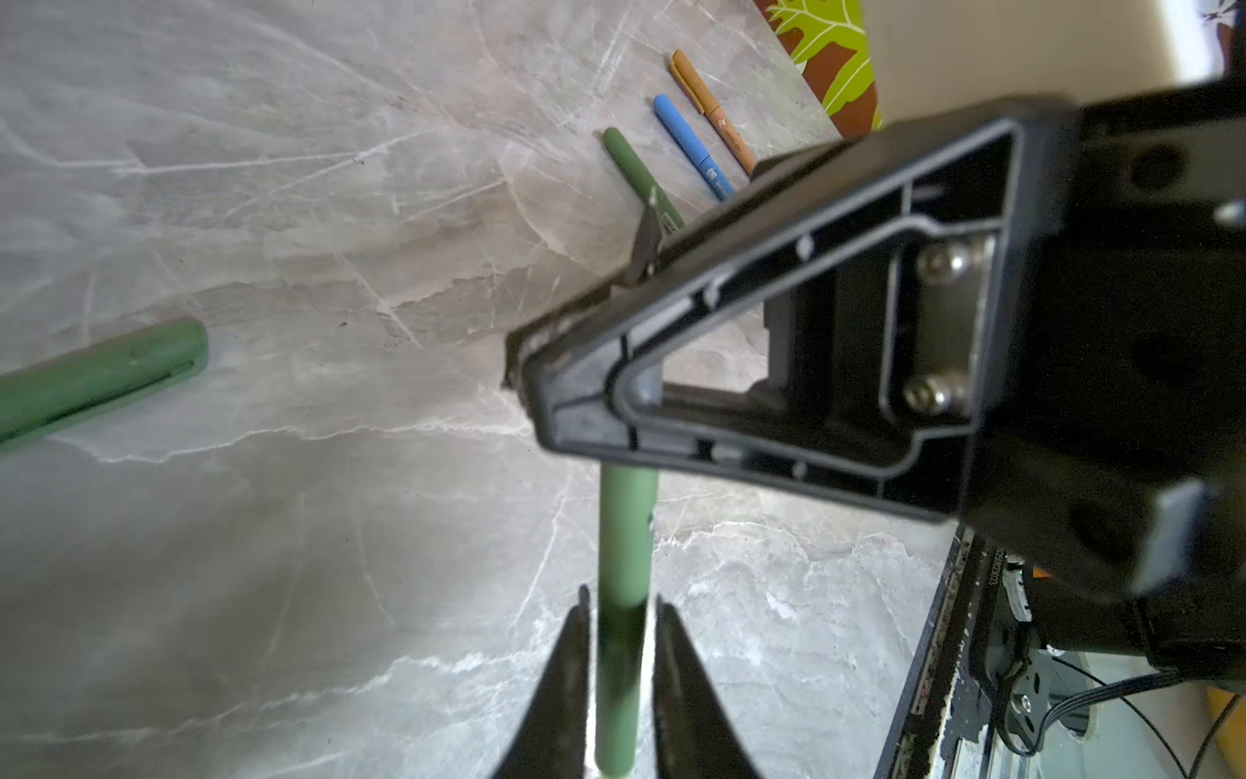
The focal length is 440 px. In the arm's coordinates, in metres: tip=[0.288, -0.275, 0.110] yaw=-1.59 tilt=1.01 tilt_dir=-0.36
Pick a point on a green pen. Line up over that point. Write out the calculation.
Green pen: pixel (625, 539)
Going straight down, the gripper lands at: (617, 638)
Offset right in the image ~ -0.004 m
Offset up in the image ~ 0.018 m
Image right, in the arm's axes = (cos(yaw), sin(yaw)) = (cos(-1.59), sin(-1.59)) = (-0.019, -1.000)
Image up, in the arm's axes = (-sin(yaw), cos(yaw)) = (1.000, -0.019)
Move = offset right * image right + offset up * image up = -0.004 * (-0.019, -1.000) + 0.018 * (1.000, -0.019) = (0.018, 0.004) m
Target = tip + move = (0.288, -0.275) + (0.018, 0.004) = (0.306, -0.271) m
Length of the move = sqrt(0.018**2 + 0.004**2) = 0.018 m
Lined up before moving (within 0.02 m)? 0.018 < 0.02, so yes
